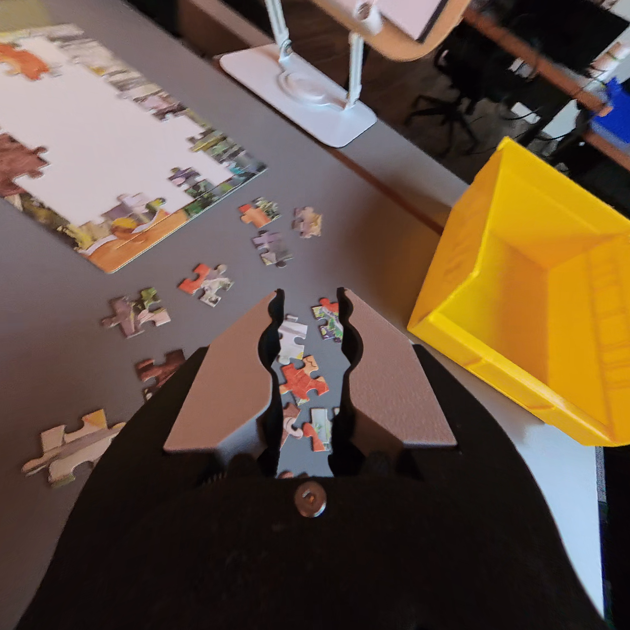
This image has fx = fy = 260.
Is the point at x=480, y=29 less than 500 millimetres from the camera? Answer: No.
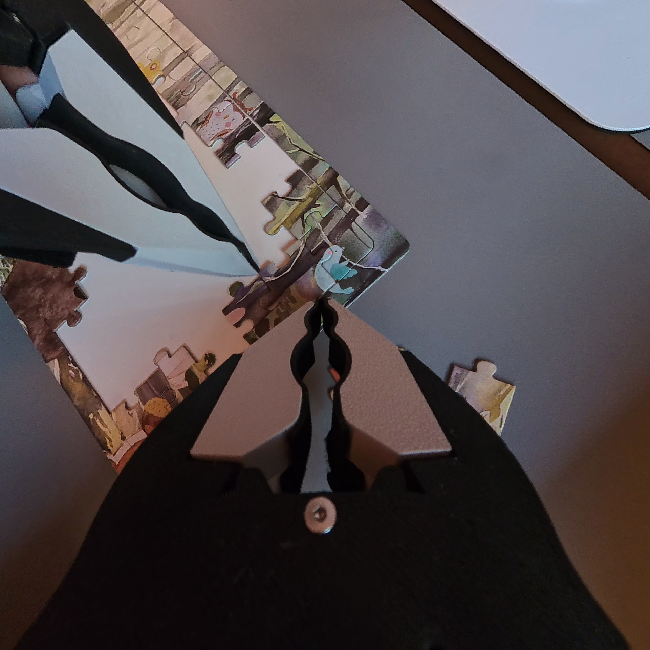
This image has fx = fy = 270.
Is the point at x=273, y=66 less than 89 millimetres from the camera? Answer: No.
